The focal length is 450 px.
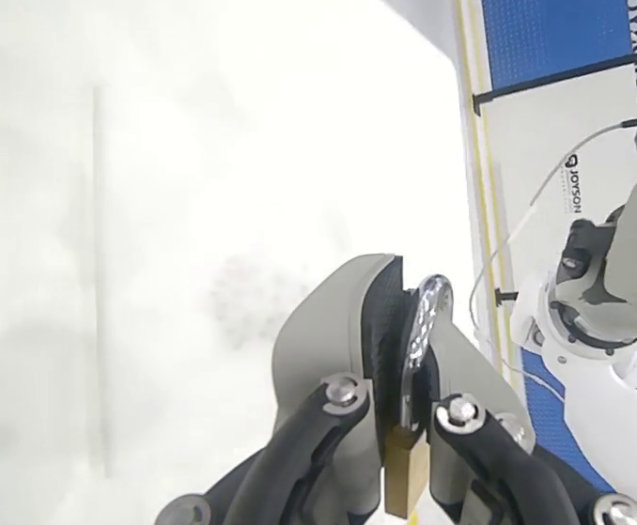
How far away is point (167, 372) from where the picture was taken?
26.6cm

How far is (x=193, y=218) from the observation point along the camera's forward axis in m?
0.289

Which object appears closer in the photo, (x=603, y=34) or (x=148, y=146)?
(x=148, y=146)

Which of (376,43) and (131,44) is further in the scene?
(376,43)

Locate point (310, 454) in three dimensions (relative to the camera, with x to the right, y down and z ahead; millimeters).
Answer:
(-2, 34, 80)

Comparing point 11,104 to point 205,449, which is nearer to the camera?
point 11,104

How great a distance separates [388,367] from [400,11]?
8.387ft

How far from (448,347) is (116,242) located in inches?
7.75

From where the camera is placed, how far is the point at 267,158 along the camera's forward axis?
34.4 centimetres

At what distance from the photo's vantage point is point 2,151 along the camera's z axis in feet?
0.705

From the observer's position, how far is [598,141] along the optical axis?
2.756m

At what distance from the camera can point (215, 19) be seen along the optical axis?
31.8 centimetres

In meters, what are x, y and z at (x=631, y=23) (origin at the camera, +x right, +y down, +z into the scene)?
(1.954, -1.545, 2.574)

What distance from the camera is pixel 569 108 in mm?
2854

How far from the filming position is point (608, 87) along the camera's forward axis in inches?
105.98

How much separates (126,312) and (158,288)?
0.022 metres

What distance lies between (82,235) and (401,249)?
34.3 cm
